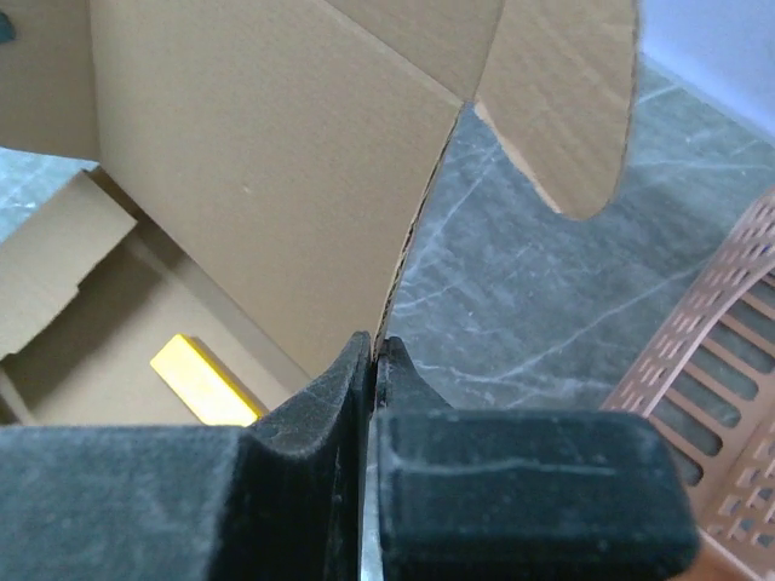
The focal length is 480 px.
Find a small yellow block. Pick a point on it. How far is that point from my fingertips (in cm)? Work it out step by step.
Where the fingertips would meet: pixel (386, 341), depth ≈ 14.9 cm
Small yellow block: pixel (191, 374), depth ≈ 33.3 cm
Forward = object depth - fingertip depth = 33.3 - 14.9 = 18.4 cm
Right of the fingertips ≈ -14.1 cm
Down from the fingertips ≈ 4.5 cm
Distance = sqrt(forward^2 + right^2 + down^2) = sqrt(18.4^2 + (-14.1)^2 + 4.5^2) = 23.6 cm
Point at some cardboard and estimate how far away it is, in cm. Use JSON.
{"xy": [275, 130], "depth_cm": 20.4}
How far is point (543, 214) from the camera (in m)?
0.38
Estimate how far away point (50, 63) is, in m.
0.27
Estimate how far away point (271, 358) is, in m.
0.34
